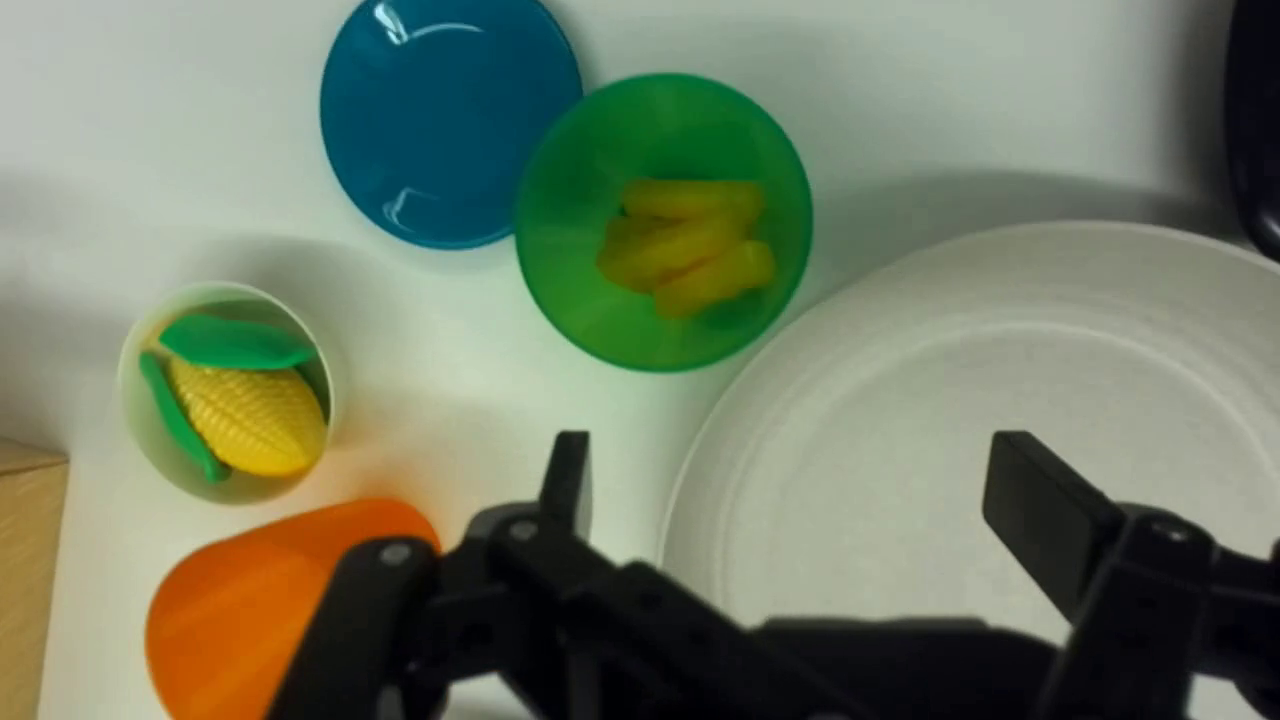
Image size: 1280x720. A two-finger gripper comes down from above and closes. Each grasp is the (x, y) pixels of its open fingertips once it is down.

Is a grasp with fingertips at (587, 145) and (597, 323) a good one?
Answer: No

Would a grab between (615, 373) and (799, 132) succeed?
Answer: Yes

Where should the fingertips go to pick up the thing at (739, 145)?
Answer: [[600, 370], [639, 69]]

